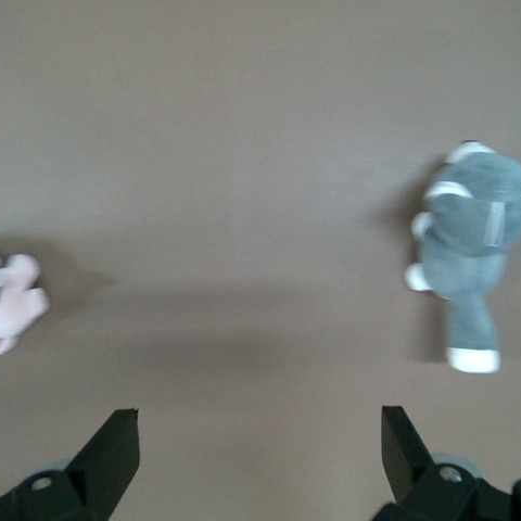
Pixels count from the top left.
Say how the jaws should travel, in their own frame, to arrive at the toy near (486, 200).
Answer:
0.221 metres to the right, 0.092 metres up and 0.283 metres forward.
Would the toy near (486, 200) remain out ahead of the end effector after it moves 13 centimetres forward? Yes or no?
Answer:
Yes.
